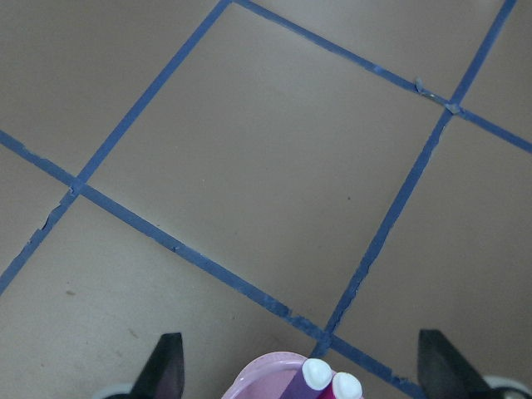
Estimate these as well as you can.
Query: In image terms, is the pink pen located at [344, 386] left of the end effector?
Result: nope
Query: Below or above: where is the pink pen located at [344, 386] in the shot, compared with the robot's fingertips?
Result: below
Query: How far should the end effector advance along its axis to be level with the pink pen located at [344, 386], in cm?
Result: about 3.2 cm
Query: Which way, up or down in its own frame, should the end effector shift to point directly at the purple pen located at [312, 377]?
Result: down
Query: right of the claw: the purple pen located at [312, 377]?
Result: yep
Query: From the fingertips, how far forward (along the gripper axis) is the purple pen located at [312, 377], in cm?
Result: about 3.2 cm
